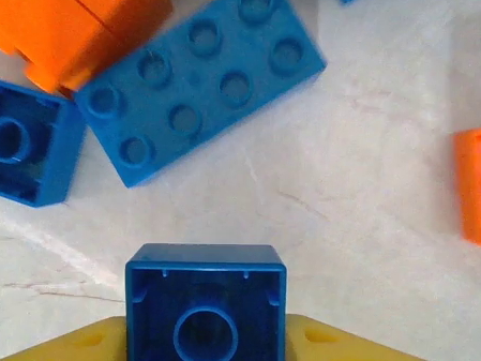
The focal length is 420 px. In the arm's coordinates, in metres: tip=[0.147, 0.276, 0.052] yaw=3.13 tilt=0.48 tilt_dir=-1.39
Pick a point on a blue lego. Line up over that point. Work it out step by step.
Blue lego: pixel (17, 138)
Going straight down, the gripper lands at: (204, 339)
Offset right in the image ≈ -0.061 m
Offset up in the image ≈ 0.049 m
Image right, in the arm's axes = (cos(yaw), sin(yaw)) = (cos(3.13), sin(3.13)) = (-1.000, 0.012)
Image up, in the arm's axes = (-sin(yaw), cos(yaw)) = (-0.012, -1.000)
Move = offset right × image right + offset up × image up = -0.061 × (-1.000, 0.012) + 0.049 × (-0.012, -1.000) = (0.060, -0.050) m
Target = tip + move = (0.147, 0.276) + (0.060, -0.050) = (0.207, 0.226) m
Length of the move = √(0.060² + (-0.050)²) = 0.078 m
Already lined up (within 0.02 m)? 0.078 ≥ 0.02, so no
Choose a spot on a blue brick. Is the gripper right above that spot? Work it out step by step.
Blue brick: pixel (206, 304)
Going straight down, the gripper lands at: (204, 339)
Offset right in the image ≈ 0.001 m
Offset up in the image ≈ 0.010 m
Image right, in the arm's axes = (cos(yaw), sin(yaw)) = (cos(3.13), sin(3.13)) = (-1.000, 0.012)
Image up, in the arm's axes = (-sin(yaw), cos(yaw)) = (-0.012, -1.000)
Move = offset right × image right + offset up × image up = 0.001 × (-1.000, 0.012) + 0.010 × (-0.012, -1.000) = (-0.001, -0.010) m
Target = tip + move = (0.147, 0.276) + (-0.001, -0.010) = (0.146, 0.266) m
Length of the move = √((-0.001)² + (-0.010)²) = 0.010 m
Lined up (within 0.02 m)? 0.010 < 0.02, so yes
